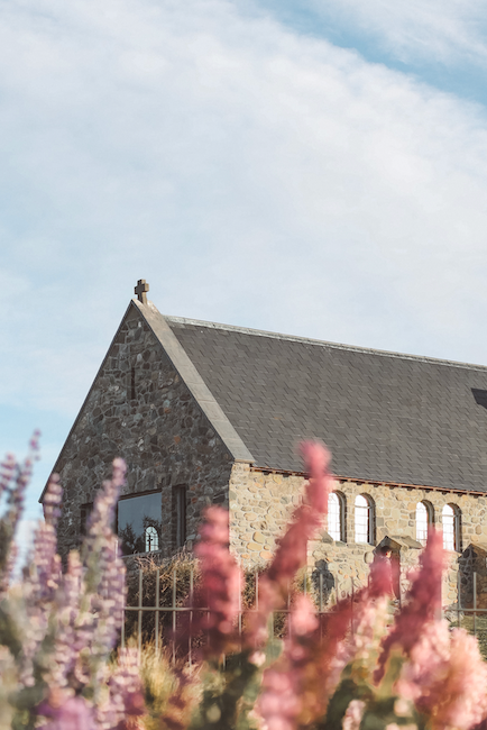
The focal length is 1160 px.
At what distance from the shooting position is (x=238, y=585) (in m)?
3.49

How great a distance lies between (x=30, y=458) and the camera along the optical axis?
16.8ft

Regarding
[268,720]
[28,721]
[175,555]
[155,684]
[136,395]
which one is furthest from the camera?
[136,395]

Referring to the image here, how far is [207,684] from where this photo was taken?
3.43 m

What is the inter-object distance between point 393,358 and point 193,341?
6.97m

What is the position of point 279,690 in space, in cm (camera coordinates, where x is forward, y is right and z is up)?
(264, 8, -74)

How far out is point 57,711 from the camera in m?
2.96

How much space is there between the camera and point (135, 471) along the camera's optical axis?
29.3 meters

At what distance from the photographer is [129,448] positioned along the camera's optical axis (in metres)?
29.5

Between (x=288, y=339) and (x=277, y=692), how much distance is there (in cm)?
2995

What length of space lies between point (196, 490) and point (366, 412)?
6.24 metres

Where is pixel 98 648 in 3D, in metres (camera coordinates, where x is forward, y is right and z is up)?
(4.43, -0.55, -1.07)

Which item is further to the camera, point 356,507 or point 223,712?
point 356,507

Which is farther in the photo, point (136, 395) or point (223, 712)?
point (136, 395)

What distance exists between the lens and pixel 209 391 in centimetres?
2812

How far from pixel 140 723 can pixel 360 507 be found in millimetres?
21752

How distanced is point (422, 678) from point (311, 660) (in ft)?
3.55

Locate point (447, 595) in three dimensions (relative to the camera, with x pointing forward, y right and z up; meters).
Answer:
(28.16, 4.99, -5.66)

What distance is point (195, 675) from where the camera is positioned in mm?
5058

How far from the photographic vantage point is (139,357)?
97.8 ft

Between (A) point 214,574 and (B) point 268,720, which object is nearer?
(B) point 268,720

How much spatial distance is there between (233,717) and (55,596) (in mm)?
1325

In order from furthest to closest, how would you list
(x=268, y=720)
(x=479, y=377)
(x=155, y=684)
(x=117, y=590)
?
(x=479, y=377), (x=155, y=684), (x=117, y=590), (x=268, y=720)
